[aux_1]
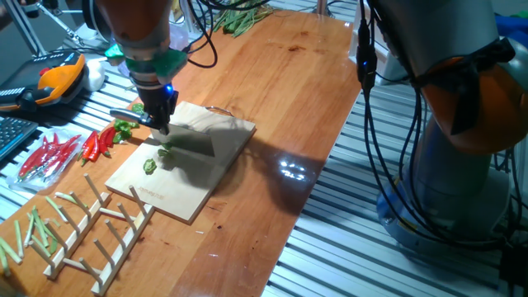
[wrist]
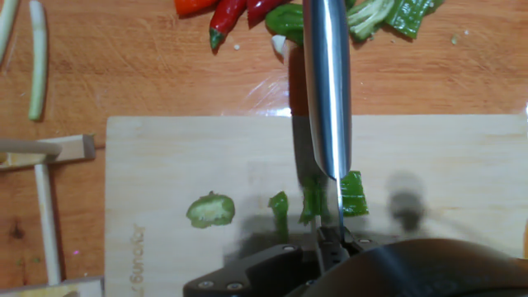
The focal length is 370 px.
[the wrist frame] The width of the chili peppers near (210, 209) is 24 millimeters.
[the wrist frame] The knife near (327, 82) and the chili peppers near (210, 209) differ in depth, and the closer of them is the knife.
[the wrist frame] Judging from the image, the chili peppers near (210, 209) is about 37 millimeters long.
